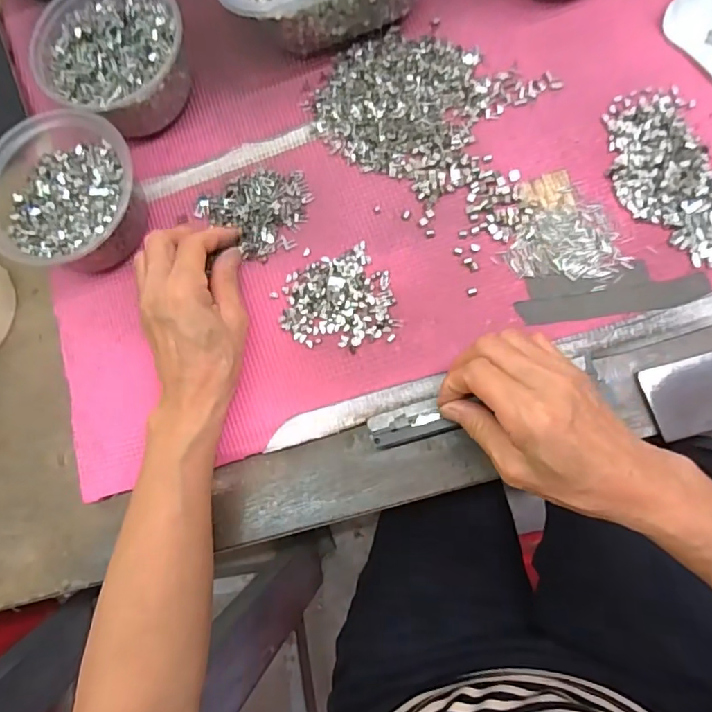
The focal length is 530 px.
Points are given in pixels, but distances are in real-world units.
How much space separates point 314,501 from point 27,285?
0.985 ft

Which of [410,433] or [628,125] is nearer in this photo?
[410,433]

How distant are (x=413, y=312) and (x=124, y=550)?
248 mm

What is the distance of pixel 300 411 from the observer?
0.38 meters

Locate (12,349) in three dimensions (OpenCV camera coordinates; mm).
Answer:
(-282, -4, 430)

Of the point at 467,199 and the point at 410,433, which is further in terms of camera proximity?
the point at 467,199

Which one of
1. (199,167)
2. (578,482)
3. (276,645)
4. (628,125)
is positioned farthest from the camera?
(276,645)

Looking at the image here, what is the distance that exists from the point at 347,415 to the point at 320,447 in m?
0.03

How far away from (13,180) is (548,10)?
0.42 metres

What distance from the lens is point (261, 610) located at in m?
0.75

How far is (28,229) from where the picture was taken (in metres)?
0.39

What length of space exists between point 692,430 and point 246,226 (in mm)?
341

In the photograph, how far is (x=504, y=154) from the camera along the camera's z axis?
1.305 ft

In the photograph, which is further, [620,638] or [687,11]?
[620,638]

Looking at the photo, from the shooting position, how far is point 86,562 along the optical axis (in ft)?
1.26

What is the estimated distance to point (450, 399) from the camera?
12.80 inches

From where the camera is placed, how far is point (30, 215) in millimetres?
398

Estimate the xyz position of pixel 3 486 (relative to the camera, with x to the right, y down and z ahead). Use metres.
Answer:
(-0.273, 0.102, 0.399)

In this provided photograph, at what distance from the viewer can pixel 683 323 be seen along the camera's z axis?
1.163 feet

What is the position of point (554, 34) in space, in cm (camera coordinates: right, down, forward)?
(15.0, -24.1, 41.8)

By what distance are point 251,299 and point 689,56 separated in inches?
14.23

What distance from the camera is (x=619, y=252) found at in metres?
0.37

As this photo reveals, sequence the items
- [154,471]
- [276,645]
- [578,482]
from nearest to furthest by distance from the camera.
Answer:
[578,482]
[154,471]
[276,645]
